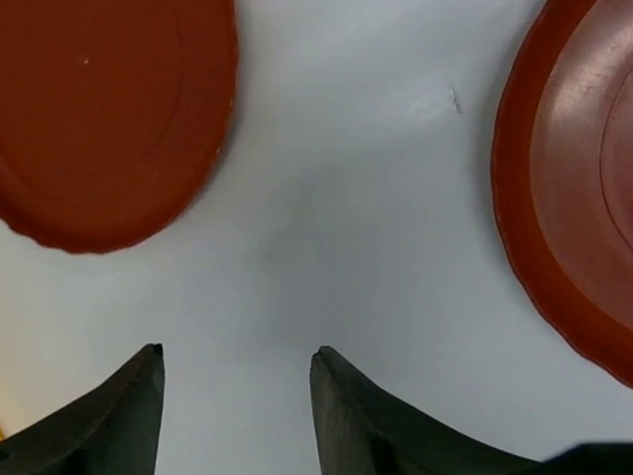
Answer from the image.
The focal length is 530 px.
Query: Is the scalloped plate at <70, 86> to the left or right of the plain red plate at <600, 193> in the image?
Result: left
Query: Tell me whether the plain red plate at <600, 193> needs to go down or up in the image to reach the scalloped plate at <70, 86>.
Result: up
